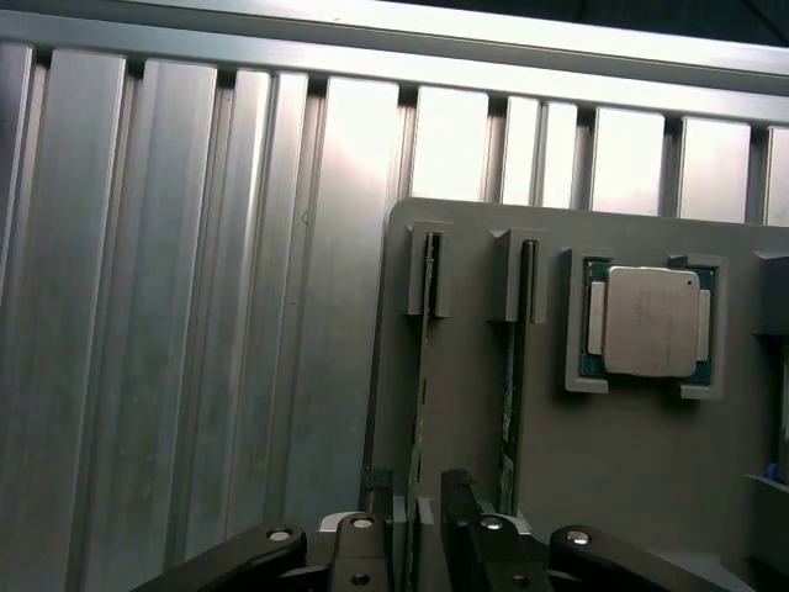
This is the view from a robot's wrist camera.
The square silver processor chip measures 3.7 centimetres across.
